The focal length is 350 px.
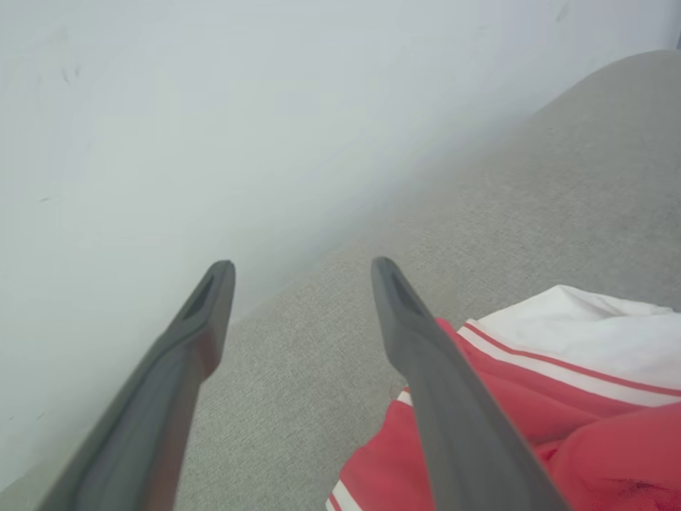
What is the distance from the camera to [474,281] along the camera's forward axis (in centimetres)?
30.5

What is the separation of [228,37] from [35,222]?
0.302 meters

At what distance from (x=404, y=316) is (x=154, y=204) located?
1.396 ft

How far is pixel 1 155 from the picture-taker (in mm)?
315

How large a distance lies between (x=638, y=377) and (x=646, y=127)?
0.327 metres

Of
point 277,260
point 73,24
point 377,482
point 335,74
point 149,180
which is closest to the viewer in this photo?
point 377,482

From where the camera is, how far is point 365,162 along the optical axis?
1.823 ft

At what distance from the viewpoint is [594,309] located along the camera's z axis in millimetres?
257

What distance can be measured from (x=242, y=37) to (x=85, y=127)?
200mm

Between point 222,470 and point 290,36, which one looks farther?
point 290,36

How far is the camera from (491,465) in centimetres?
5.4

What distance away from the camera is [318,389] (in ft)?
0.902

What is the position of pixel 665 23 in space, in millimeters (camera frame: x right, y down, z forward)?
(796, -565, 820)

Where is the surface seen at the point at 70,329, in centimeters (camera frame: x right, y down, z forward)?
(-36.5, 10.1, 44.0)

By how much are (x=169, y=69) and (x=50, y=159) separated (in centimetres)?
16.0

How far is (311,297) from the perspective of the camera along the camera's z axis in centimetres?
35.7

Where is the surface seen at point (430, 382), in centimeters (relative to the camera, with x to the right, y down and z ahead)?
(1.8, 2.5, 7.0)

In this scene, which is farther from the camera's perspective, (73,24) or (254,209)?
(254,209)

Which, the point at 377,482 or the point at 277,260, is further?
the point at 277,260

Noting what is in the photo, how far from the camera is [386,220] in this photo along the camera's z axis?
0.414 metres

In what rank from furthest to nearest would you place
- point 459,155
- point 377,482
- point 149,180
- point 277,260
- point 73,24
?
point 459,155 > point 277,260 > point 149,180 > point 73,24 > point 377,482

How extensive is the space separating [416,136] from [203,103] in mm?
347

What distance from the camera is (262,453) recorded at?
25.2cm
